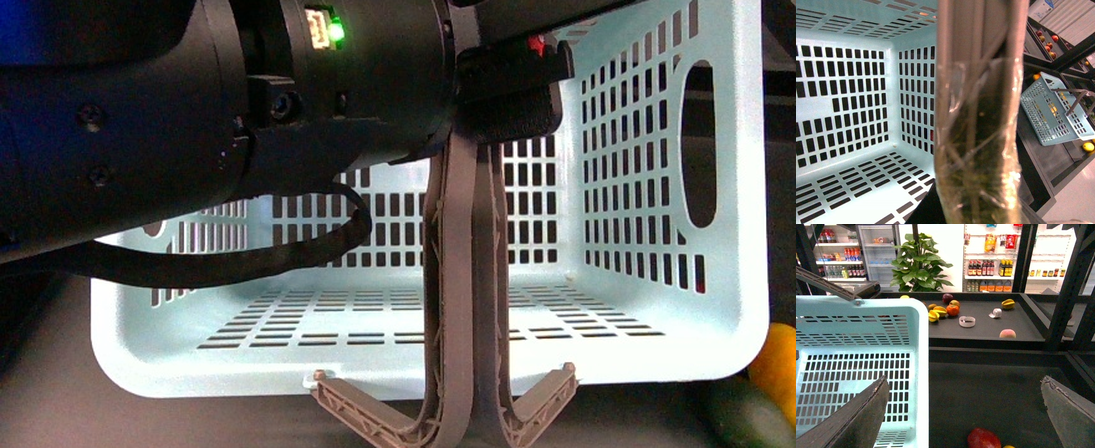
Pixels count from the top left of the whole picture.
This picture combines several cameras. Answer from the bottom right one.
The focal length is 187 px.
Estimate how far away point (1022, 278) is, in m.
1.691
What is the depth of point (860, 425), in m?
0.074
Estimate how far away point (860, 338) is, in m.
0.431
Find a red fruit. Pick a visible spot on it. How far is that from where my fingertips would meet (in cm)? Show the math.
Where the fingertips would meet: at (960, 379), depth: about 10.0 cm
Red fruit: at (984, 438), depth: about 47.0 cm
Ahead = object depth - fingertip depth = 47.0 - 10.0 = 37.0 cm
Right of the fingertips: about 9.0 cm
Down from the fingertips: about 23.5 cm
Distance = sqrt(ahead^2 + right^2 + down^2) = sqrt(37.0^2 + 9.0^2 + 23.5^2) = 44.7 cm
